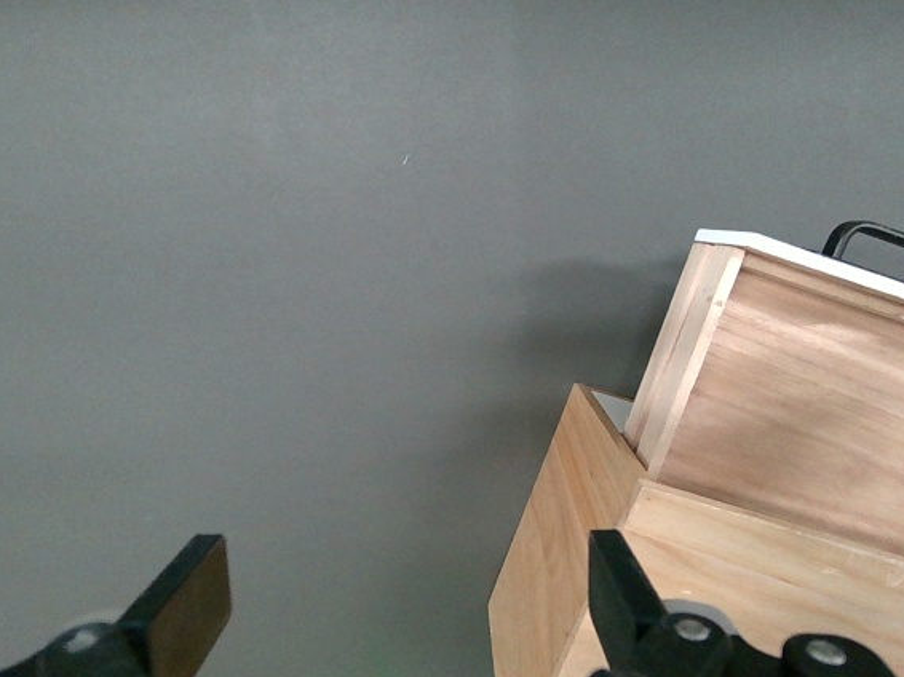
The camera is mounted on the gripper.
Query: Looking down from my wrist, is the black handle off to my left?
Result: no
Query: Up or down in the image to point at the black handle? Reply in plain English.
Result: The gripper should go up.
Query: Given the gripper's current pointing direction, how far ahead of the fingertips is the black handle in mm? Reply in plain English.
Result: Estimated 257 mm.
